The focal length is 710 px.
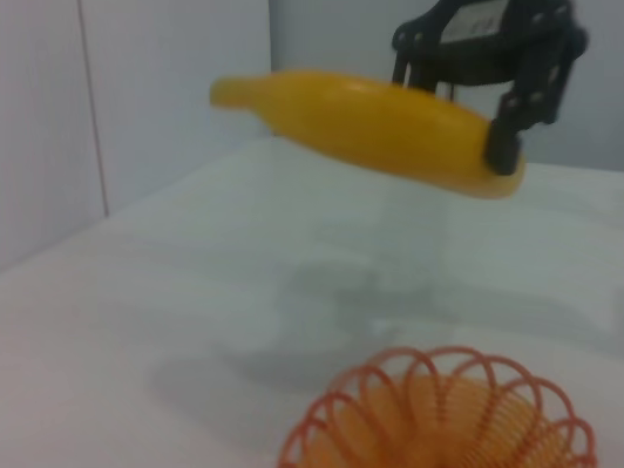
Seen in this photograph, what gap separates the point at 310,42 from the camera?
0.989 metres

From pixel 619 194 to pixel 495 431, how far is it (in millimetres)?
491

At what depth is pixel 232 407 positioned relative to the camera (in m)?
0.429

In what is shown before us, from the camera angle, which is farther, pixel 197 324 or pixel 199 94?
pixel 199 94

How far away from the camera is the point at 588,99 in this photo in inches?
34.56

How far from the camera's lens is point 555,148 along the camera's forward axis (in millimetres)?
917

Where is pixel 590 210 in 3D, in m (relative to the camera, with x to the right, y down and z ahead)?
(0.284, -0.024, 0.733)

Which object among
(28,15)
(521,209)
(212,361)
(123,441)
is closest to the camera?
(123,441)

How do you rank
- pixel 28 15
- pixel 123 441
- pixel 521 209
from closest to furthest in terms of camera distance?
pixel 123 441 → pixel 28 15 → pixel 521 209

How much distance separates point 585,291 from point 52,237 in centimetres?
46.5

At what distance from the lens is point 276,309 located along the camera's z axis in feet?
1.780

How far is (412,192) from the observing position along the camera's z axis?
0.794 metres

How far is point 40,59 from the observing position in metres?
0.610

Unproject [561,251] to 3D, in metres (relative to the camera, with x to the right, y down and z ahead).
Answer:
(0.221, 0.016, 0.637)

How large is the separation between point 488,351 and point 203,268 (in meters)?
0.254

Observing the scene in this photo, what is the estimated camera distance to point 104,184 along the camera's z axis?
71.7cm

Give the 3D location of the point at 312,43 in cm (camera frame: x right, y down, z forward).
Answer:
(0.1, -26.4, 98.8)

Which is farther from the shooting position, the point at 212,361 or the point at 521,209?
the point at 521,209

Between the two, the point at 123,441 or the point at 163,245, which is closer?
the point at 123,441

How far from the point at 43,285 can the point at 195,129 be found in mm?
324

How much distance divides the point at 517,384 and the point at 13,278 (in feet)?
1.382

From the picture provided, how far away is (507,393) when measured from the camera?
0.381 meters

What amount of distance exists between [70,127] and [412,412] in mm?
435
